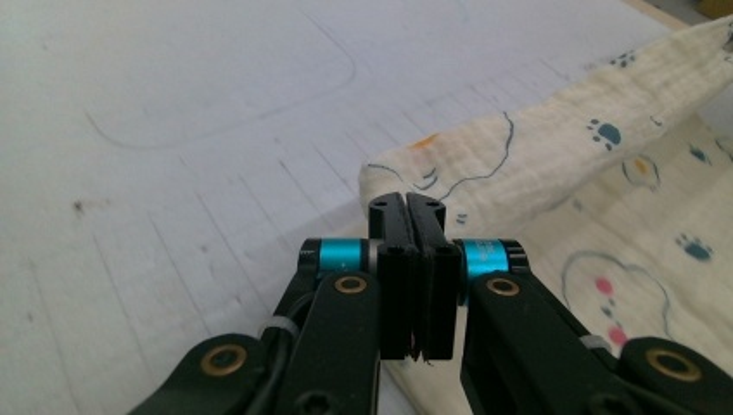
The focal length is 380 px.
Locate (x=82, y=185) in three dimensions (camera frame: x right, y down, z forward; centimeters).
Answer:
(-11.6, -0.9, 15.1)

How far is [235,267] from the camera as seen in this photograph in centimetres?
14.3

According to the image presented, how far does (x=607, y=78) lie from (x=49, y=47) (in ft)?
0.977

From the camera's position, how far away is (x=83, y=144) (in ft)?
0.536

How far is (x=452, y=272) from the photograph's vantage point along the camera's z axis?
3.12 inches

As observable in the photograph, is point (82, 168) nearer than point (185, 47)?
Yes

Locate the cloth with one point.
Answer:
(555, 165)

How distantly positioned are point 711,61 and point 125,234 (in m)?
0.311

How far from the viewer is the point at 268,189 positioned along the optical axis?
16.7 cm

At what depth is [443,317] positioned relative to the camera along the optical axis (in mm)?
80

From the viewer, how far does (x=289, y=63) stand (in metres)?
0.224

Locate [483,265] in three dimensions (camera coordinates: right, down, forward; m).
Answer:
(0.026, 0.013, 0.082)

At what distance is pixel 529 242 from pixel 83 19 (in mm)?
273

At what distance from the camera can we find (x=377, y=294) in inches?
2.71

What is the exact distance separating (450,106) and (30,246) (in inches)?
8.30

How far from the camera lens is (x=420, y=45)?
0.869 ft

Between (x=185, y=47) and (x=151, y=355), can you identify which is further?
(x=185, y=47)

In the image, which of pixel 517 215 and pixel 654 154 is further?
pixel 654 154
